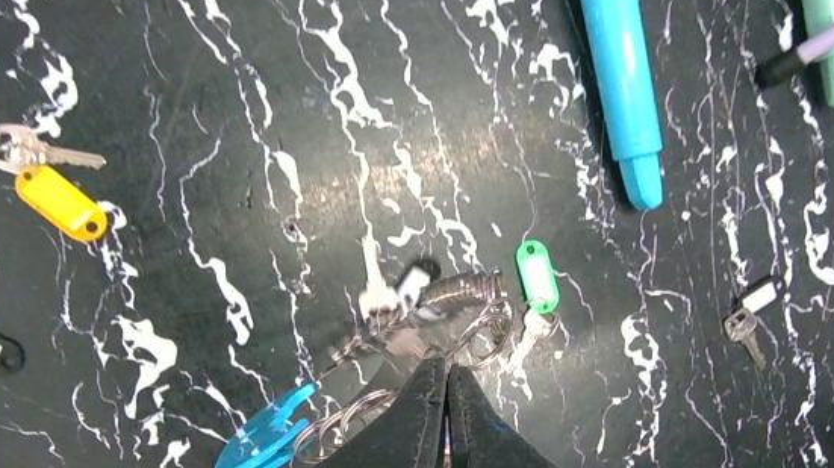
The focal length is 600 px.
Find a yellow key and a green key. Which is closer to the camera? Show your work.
Yellow key: at (43, 185), depth: about 31.3 cm
Green key: at (536, 274), depth: about 39.1 cm
Compare the depths: 31.3 < 39.1
Closer to the camera: yellow key
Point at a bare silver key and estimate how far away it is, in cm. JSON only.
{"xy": [18, 147], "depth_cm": 31.1}
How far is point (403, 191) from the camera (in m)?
0.369
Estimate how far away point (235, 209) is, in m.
0.344
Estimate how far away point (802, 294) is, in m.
0.455
